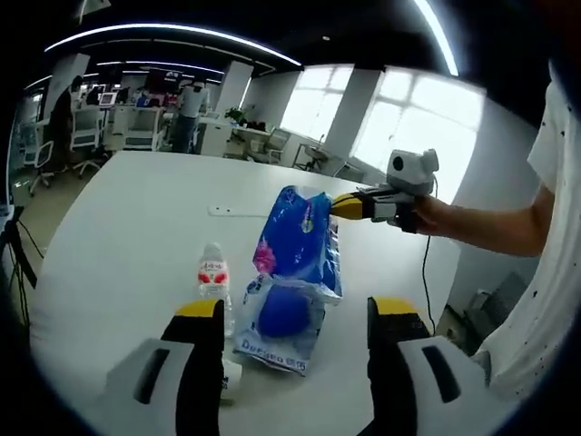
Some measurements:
- Does the gap between the lens and the point at (228, 331) exceed 40 centimetres?
- No.
- What's the distance from my viewpoint to the point at (148, 311)? Answer in a sentence.
- The photo places the point at (148, 311) at a depth of 19.6 centimetres.
- Between the point at (301, 305) and the point at (253, 316), which is further from where the shot was taken? Answer in a sentence.
- Between the point at (253, 316) and the point at (301, 305), the greater distance from the camera belongs to the point at (301, 305).
- Quick one: depth of the point at (363, 270)? Answer in a sentence.
- From the lens, the point at (363, 270) is about 50.5 centimetres away.
- What's the camera's distance to the point at (359, 357)? Answer in a sentence.
- The camera sees the point at (359, 357) at a depth of 25.2 centimetres.
- What's the depth to the point at (236, 82)? Answer in a sentence.
- In camera coordinates, the point at (236, 82) has a depth of 459.5 centimetres.
